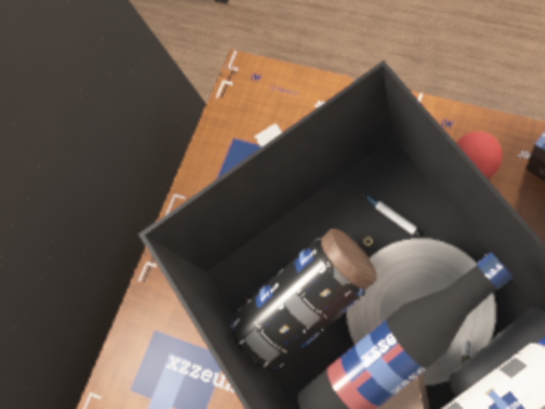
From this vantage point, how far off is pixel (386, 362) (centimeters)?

52.6 cm.

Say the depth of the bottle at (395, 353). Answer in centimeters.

52.4 cm.

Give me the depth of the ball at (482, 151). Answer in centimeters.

65.7 cm.

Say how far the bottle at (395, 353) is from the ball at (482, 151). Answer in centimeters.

26.8 cm.

